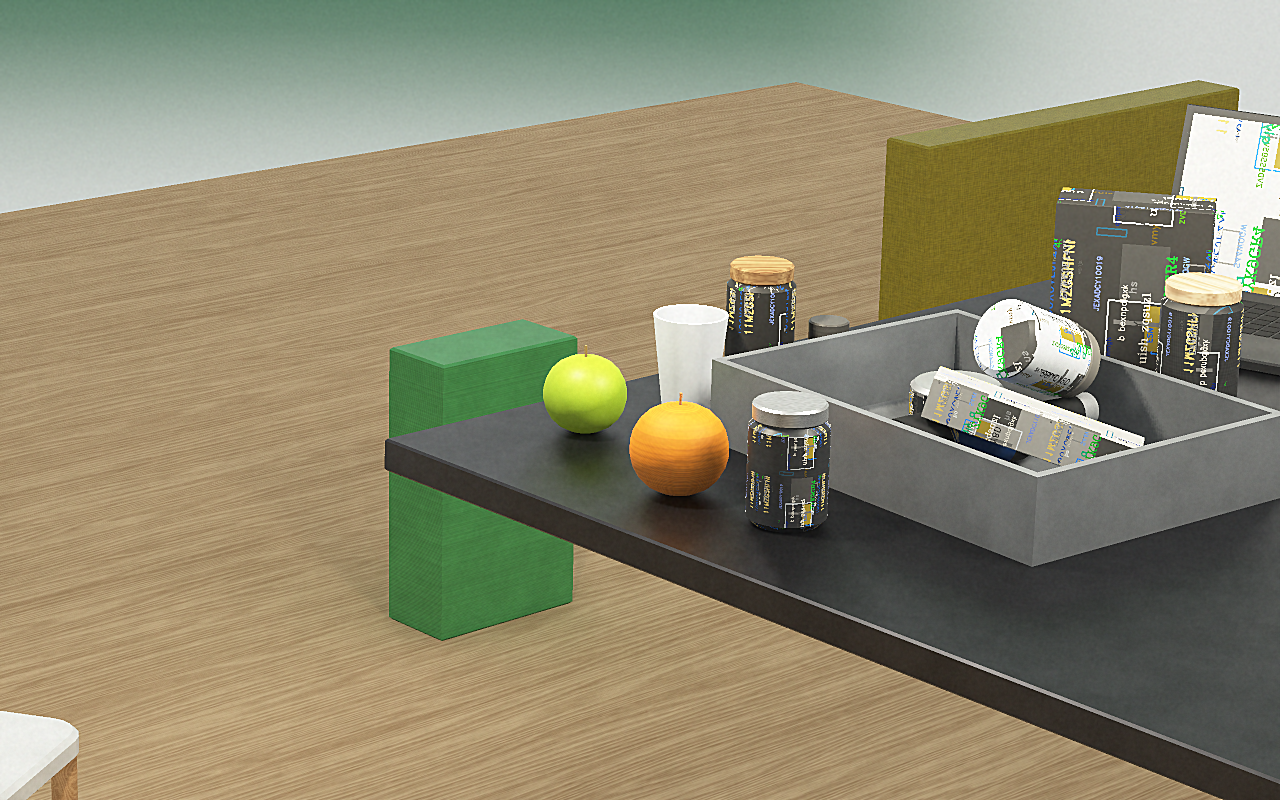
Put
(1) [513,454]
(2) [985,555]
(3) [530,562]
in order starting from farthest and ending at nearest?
(3) [530,562]
(1) [513,454]
(2) [985,555]

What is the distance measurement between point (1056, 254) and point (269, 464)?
118.80 inches

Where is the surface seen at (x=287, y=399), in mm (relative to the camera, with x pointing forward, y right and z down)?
(6119, -674, -1)

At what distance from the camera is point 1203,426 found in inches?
108.99

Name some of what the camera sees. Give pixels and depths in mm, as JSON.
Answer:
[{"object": "box", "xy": [1020, 421], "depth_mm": 2678}, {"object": "cup", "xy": [688, 350], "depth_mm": 2875}]

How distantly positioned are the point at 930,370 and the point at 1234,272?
484mm

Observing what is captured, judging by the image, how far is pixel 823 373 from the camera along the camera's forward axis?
2.897 metres

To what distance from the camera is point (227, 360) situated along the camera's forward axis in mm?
6361

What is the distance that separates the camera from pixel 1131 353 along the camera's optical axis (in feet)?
9.607

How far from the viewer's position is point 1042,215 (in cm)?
574.3

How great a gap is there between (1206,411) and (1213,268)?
0.586 meters

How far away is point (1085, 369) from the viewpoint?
9.161 ft

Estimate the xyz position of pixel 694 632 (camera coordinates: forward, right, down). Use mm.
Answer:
(4990, 85, 363)

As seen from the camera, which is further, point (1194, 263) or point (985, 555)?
point (1194, 263)

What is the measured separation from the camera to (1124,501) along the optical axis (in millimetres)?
2596

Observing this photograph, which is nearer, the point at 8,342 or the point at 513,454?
the point at 513,454

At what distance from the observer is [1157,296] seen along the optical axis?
114.49 inches

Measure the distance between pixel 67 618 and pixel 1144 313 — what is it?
98.61 inches
